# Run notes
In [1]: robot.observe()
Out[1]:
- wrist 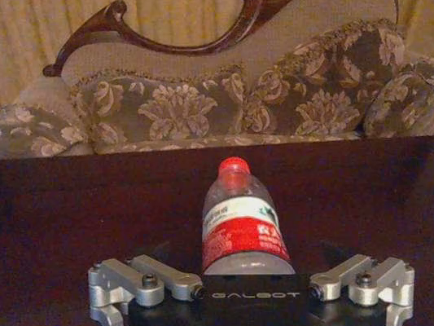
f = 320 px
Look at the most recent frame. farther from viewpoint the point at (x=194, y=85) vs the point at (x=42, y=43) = The point at (x=42, y=43)
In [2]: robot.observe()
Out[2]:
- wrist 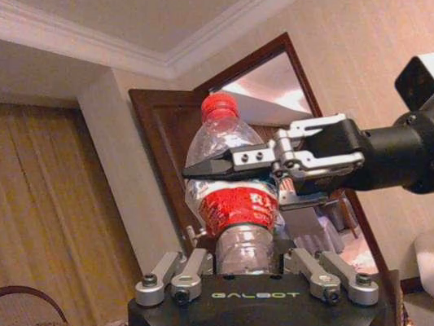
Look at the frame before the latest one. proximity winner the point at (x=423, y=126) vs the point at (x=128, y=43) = The point at (x=423, y=126)
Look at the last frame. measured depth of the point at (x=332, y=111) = 2.29 m
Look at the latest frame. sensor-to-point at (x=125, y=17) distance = 2.26 m
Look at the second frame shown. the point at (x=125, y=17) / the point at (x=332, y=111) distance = 1.60 m
